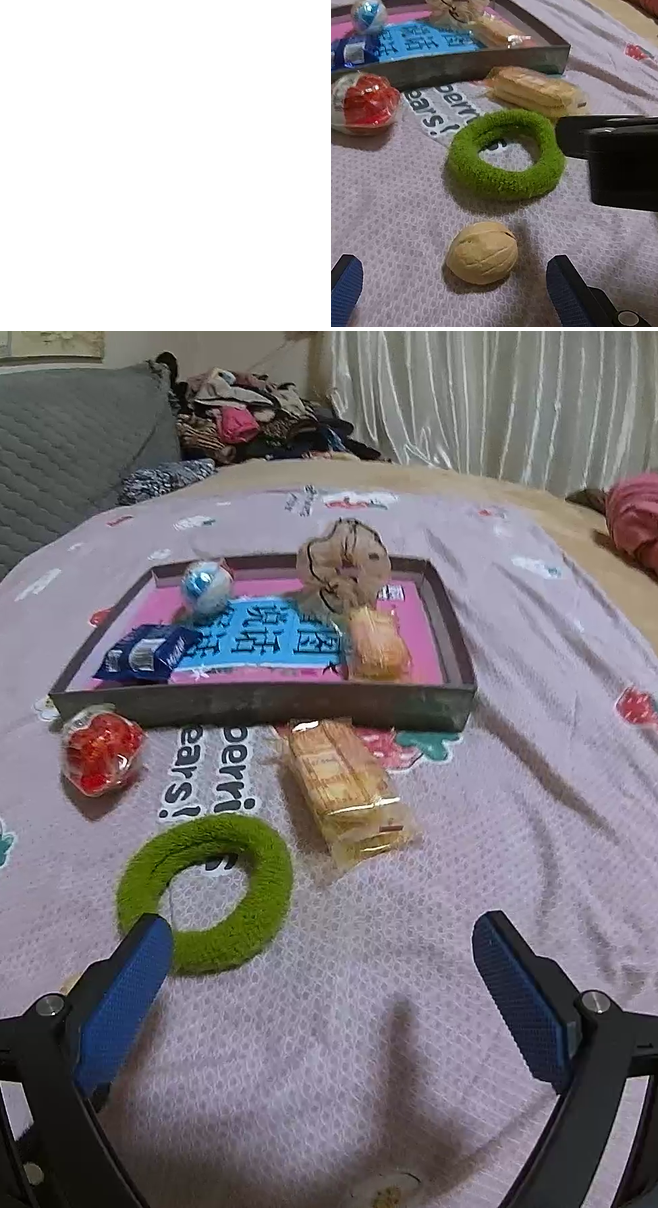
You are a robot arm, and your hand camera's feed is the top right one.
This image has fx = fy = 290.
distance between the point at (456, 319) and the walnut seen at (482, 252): 0.035 meters
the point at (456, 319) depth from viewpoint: 0.125 meters
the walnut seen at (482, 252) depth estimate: 0.132 meters
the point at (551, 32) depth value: 0.350 meters
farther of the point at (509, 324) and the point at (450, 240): The point at (450, 240)
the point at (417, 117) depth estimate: 0.242 meters
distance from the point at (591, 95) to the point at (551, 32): 0.113 meters
